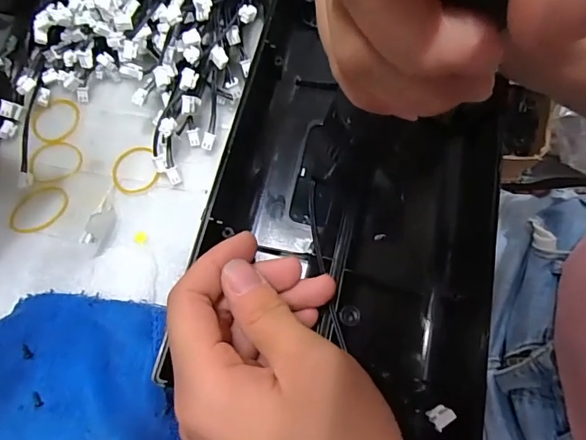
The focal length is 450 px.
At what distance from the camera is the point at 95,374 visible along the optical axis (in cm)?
22.1

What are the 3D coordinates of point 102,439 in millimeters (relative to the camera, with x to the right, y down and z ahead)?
(-89, 102, 211)

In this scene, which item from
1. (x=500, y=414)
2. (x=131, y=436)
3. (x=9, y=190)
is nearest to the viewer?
(x=131, y=436)

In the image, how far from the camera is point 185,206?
0.264 meters

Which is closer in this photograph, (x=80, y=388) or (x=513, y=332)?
(x=80, y=388)

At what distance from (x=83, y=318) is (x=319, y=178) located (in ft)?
0.472

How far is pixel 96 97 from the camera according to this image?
0.949ft

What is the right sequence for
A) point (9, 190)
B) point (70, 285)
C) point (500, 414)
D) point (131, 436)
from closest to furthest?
point (131, 436)
point (70, 285)
point (9, 190)
point (500, 414)

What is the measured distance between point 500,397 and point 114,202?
0.333 metres

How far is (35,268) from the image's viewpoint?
0.246 m

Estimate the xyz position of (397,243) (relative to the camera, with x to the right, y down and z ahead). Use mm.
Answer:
(56, 12, 242)

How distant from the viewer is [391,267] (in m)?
0.236

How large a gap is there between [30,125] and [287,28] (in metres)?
0.169

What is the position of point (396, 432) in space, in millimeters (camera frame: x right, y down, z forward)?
(35, 72, 155)

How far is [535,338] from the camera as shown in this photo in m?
0.353

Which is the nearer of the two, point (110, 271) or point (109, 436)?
point (109, 436)

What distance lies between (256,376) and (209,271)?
0.157 ft

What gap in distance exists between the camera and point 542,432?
1.104 feet

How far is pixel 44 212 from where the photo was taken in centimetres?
25.8

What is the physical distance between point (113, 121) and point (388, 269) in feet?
0.620

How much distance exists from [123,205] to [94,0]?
116 mm

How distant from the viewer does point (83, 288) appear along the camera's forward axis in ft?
0.785

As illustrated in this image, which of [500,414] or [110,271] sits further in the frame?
[500,414]
